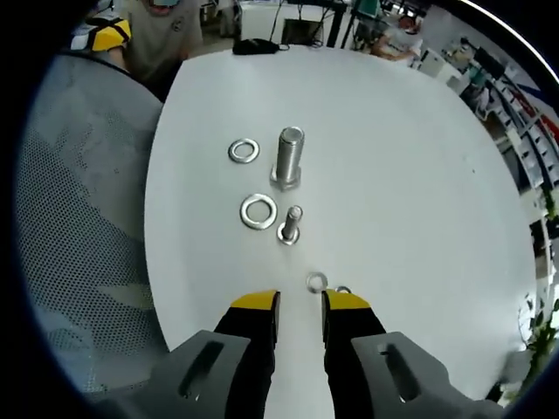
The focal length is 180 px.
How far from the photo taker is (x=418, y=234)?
7.37 inches

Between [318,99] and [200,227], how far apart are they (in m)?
0.252

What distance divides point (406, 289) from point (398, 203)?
10.2cm

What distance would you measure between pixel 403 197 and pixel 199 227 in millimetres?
237

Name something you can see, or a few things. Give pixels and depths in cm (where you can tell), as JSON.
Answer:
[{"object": "white table", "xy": [419, 175], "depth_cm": 22.4}, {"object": "small washer", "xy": [314, 282], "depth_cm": 15.7}, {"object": "large washer", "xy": [258, 211], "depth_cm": 17.6}, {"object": "computer mouse", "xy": [256, 44]}, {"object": "small threaded stud", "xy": [292, 224], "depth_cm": 12.7}, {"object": "large bolt", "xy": [289, 157], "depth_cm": 14.3}]

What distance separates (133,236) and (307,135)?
0.831 ft

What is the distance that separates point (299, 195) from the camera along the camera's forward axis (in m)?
0.187

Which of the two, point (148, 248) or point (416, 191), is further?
point (416, 191)

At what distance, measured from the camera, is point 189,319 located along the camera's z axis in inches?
5.12

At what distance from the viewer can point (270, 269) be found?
0.158 m

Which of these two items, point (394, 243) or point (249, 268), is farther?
point (394, 243)

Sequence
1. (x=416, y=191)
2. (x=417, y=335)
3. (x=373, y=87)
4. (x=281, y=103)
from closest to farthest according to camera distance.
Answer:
(x=417, y=335) < (x=416, y=191) < (x=281, y=103) < (x=373, y=87)

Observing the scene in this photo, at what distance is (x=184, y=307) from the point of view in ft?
0.438

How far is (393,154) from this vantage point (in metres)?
0.230

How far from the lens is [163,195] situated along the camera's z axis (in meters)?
0.171

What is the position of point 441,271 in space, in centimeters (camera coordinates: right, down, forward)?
(19.5, 8.0, 17.2)

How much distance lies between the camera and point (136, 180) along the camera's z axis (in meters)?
0.186

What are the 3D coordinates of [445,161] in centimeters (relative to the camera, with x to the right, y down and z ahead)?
(29.1, -9.1, 25.1)
